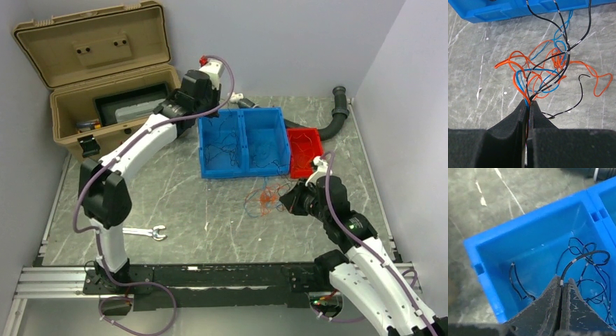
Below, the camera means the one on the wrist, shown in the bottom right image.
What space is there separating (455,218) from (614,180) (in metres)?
0.249

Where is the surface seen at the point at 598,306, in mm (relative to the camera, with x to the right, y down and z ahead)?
(99, 80, 364)

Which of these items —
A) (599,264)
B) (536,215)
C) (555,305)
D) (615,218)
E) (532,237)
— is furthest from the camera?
(615,218)

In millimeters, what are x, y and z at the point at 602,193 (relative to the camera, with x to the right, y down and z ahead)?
(85, -71, 296)

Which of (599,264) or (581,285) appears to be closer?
(599,264)

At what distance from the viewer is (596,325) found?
7.7cm

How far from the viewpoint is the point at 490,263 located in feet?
1.066

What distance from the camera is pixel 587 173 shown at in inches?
15.35

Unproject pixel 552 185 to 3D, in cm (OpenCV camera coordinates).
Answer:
(3.5, -11.0, 41.9)

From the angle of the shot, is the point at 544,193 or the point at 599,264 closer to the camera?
the point at 599,264

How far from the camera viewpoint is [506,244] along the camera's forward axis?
0.324 meters

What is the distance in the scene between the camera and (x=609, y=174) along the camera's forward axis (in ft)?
1.239

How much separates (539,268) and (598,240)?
0.121 meters

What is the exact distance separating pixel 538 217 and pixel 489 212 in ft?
0.482

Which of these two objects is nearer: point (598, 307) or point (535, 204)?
point (598, 307)

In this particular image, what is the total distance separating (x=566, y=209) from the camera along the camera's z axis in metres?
0.296

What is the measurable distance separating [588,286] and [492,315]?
146 mm

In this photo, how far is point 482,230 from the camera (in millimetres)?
408

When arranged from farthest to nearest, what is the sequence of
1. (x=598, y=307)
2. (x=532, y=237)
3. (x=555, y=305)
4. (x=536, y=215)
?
(x=598, y=307)
(x=532, y=237)
(x=536, y=215)
(x=555, y=305)

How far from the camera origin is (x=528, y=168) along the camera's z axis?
42.8cm

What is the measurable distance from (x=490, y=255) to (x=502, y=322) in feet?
0.316

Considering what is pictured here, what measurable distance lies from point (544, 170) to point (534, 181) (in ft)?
0.085

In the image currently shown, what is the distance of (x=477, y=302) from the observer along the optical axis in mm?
384
